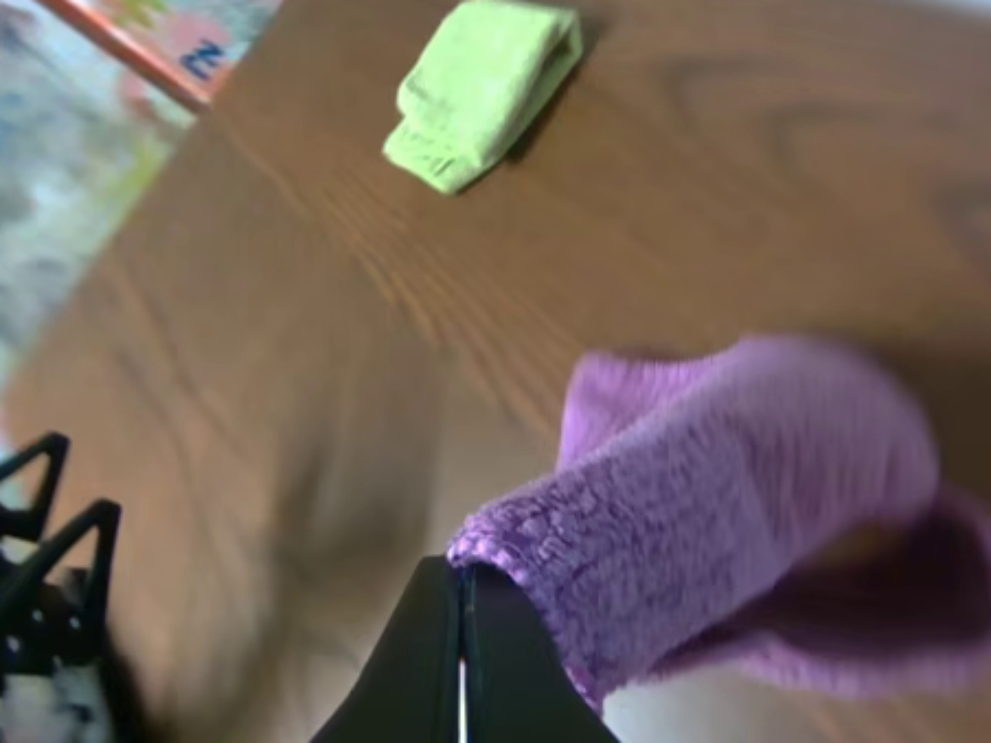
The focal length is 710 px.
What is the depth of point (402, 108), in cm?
57.7
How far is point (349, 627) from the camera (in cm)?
48.6
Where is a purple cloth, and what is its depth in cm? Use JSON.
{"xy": [860, 630], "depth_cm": 31.8}
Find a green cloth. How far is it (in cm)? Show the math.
Pixel: (505, 51)
Edge pixels: (419, 177), (533, 5)
Size in the image = sqrt((533 - 419)**2 + (177 - 5)**2) = 206 px
True size ~ 15.3 cm
Depth = focal length * true size / size in the image = 710 * 15.3 / 206 = 52.7 cm
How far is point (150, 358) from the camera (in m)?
0.729
